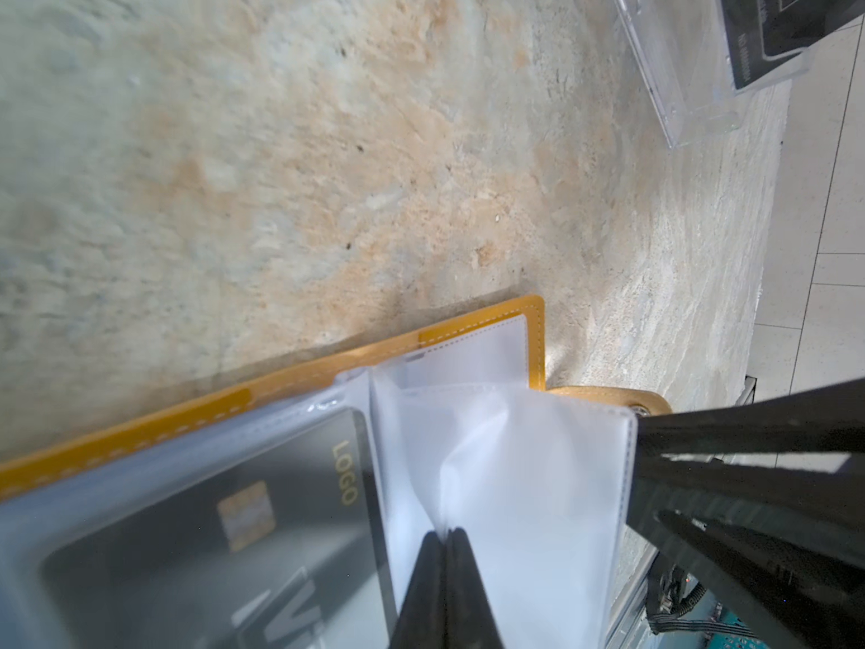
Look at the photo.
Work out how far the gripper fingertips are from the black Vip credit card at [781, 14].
9.5 in
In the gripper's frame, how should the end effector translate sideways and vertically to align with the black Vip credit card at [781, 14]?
right: 5.7 in; up: 5.1 in
